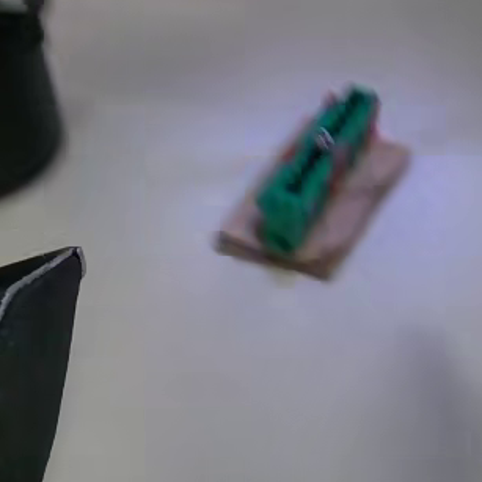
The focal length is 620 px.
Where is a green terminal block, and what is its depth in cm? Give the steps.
Pixel: (292, 198)
Opposite edges: (289, 150), (339, 183)
Size in pixels = sqrt((339 - 289)**2 + (183 - 150)**2) = 60 px
Real size ~ 1.4 cm
Distance from the camera = focal length * real size / size in pixels = 620 * 1.4 / 60 = 14.5 cm
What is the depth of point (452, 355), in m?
0.11
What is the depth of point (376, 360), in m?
0.11
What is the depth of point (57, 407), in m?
0.09
